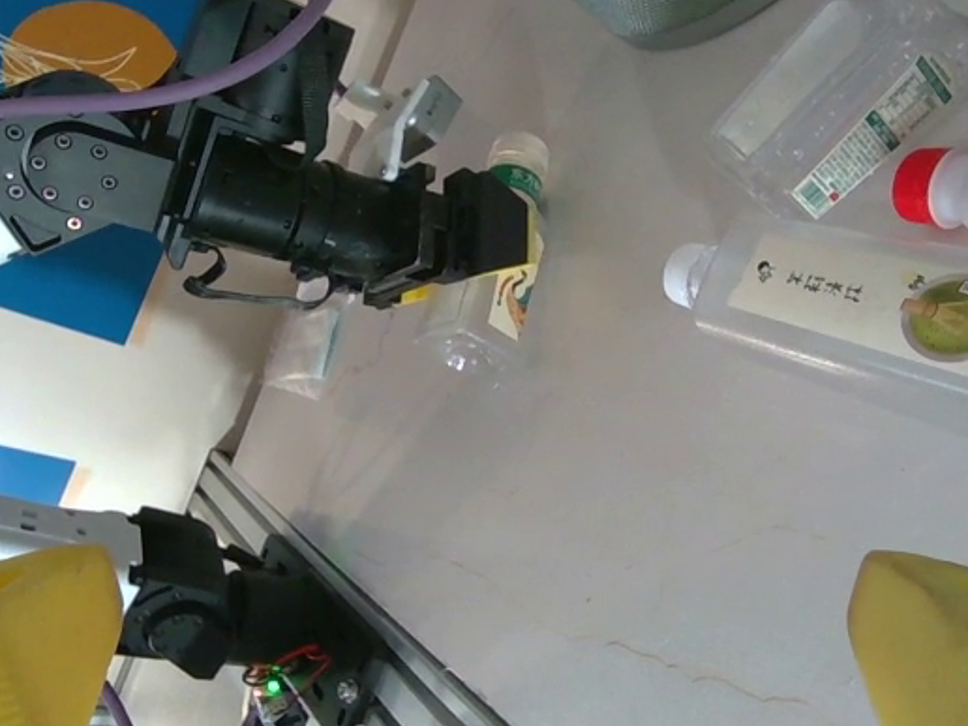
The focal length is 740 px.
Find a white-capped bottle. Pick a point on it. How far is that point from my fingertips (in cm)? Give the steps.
Where the fingertips would meet: pixel (485, 584), depth: about 9.4 cm
White-capped bottle: pixel (952, 334), depth: about 22.6 cm
Ahead = object depth - fingertip depth = 22.6 - 9.4 = 13.2 cm
Right of the fingertips: about 14.7 cm
Down from the fingertips: about -2.9 cm
Straight-line distance = sqrt(ahead^2 + right^2 + down^2) = sqrt(13.2^2 + 14.7^2 + (-2.9)^2) = 20.0 cm
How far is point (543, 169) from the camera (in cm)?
51.0
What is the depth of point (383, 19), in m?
0.851
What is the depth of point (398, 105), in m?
0.431
